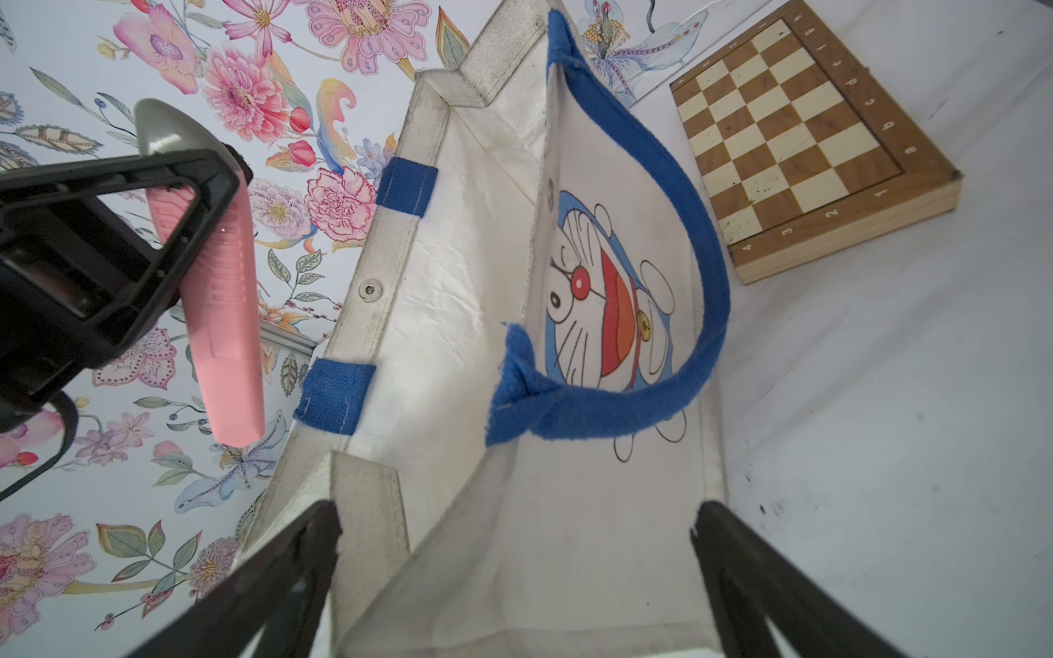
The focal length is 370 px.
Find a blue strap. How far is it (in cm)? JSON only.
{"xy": [407, 179], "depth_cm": 27.3}
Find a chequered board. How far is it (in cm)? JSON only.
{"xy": [784, 147], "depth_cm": 28.7}
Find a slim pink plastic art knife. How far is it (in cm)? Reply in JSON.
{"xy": [217, 289], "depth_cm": 16.5}
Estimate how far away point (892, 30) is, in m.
0.299
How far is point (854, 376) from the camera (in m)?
0.231
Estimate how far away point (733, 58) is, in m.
0.355
